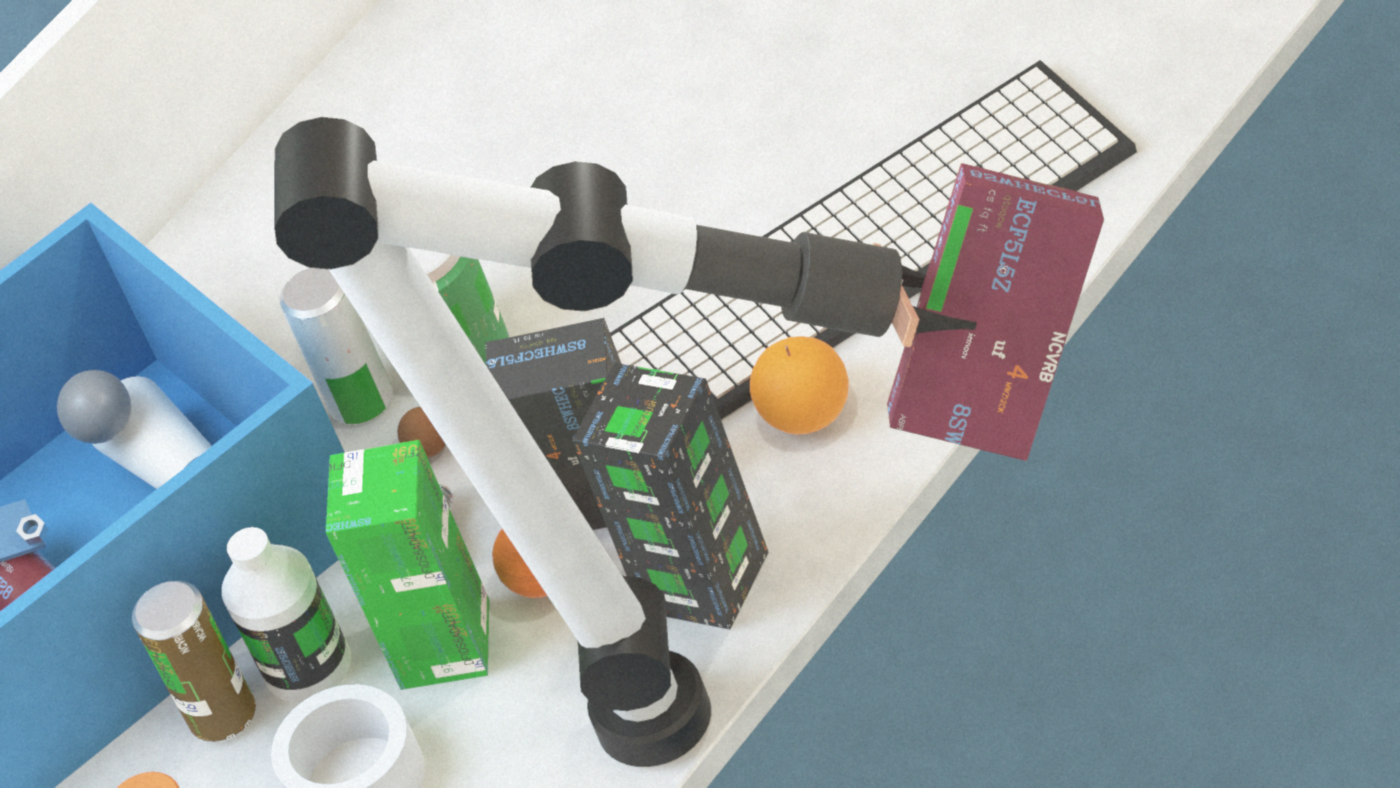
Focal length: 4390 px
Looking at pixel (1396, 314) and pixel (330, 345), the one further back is pixel (1396, 314).
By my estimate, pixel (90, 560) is 3.16 m from the camera.
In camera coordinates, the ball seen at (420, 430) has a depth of 3.35 m.
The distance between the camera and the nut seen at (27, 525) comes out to 3.33 m.
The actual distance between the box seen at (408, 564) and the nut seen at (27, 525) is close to 0.37 m.
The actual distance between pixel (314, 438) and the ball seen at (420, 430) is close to 0.12 m.
